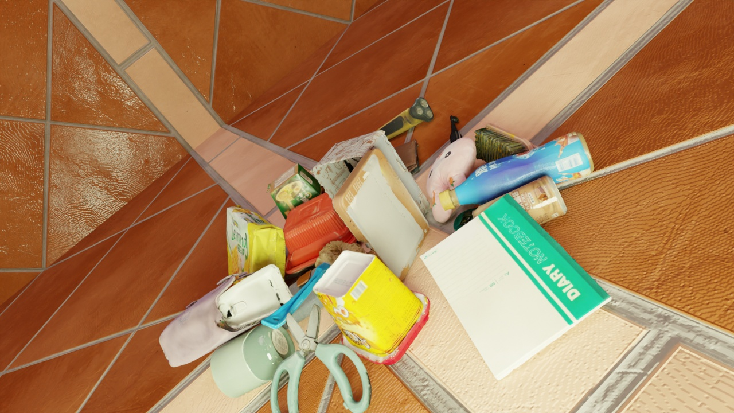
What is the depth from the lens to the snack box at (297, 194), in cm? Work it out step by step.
Edge pixels: (276, 205), (315, 178)
Actual span across the line of sight ≈ 10.8 cm
Span in the image = √((315 − 276)² + (205 − 178)²) = 47 px
Focal length ≈ 530 px
Distance from the camera = focal length × actual span / span in the image = 530 × 10.8 / 47 = 121.8 cm
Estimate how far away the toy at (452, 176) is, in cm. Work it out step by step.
Edge pixels: (473, 139), (432, 214)
Actual span across the line of sight ≈ 14.5 cm
Span in the image = √((473 − 432)² + (214 − 139)²) = 85 px
Distance from the camera = focal length × actual span / span in the image = 530 × 14.5 / 85 = 90.4 cm
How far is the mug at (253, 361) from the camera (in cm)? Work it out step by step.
Edge pixels: (214, 381), (291, 339)
Actual span across the line of sight ≈ 13.7 cm
Span in the image = √((291 − 214)² + (381 − 339)²) = 88 px
Distance from the camera = focal length × actual span / span in the image = 530 × 13.7 / 88 = 82.5 cm
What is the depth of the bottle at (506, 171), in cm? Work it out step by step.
Edge pixels: (439, 199), (589, 149)
Actual span across the line of sight ≈ 23.2 cm
Span in the image = √((589 − 439)² + (199 − 149)²) = 158 px
Distance from the camera = focal length × actual span / span in the image = 530 × 23.2 / 158 = 77.8 cm
